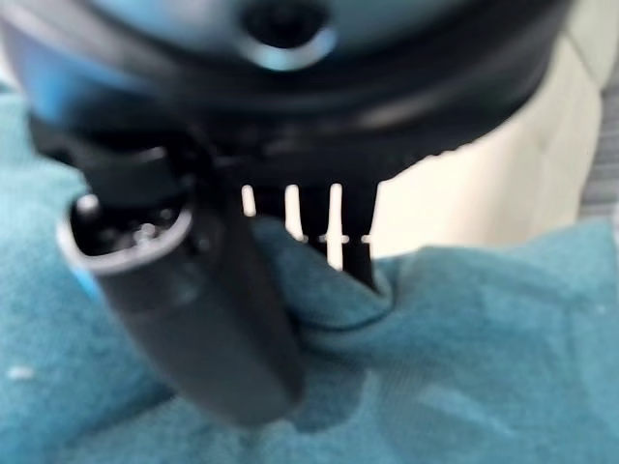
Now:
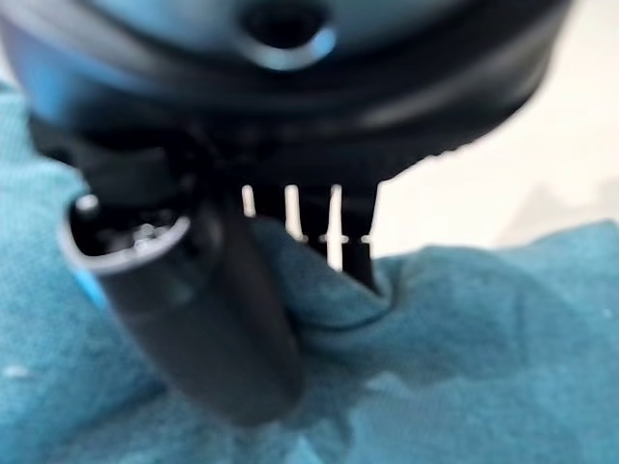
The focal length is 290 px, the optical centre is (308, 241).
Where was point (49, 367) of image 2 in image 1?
moved
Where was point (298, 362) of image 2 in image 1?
on the gripper
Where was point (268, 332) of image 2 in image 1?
on the gripper
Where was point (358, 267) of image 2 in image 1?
on the gripper
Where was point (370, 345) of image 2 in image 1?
moved
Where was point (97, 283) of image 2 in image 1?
on the gripper
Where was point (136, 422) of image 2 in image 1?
moved
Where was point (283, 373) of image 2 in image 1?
on the gripper
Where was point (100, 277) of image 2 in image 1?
on the gripper
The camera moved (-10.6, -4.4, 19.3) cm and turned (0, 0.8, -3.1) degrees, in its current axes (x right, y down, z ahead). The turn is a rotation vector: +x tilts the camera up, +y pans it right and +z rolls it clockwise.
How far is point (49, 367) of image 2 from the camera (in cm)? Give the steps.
Same point in image 1: it moved, so can't triangulate
Depth ≈ 7.7 cm
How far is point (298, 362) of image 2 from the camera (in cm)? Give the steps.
Same point in image 1: it moves with the camera, so can't triangulate
Depth ≈ 9.3 cm
